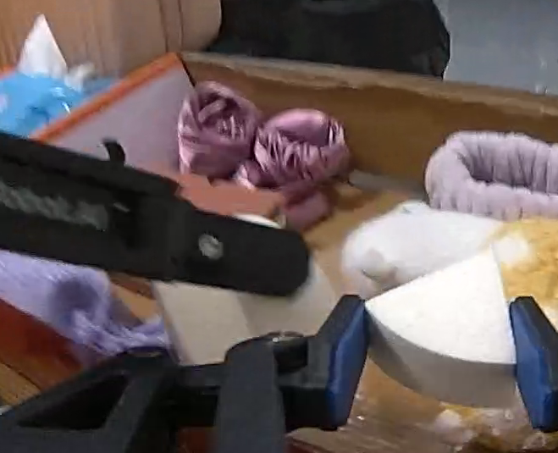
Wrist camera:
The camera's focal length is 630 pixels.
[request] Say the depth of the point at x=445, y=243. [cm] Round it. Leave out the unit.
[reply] 25
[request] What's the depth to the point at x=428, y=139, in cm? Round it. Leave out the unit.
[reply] 34
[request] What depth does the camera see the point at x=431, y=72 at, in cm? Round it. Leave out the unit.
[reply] 106
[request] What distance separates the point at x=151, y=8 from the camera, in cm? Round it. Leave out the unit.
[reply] 49
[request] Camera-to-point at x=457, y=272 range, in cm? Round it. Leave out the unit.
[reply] 14
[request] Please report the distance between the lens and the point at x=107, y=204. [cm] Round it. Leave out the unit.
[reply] 10
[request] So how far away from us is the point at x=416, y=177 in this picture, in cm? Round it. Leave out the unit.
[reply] 35
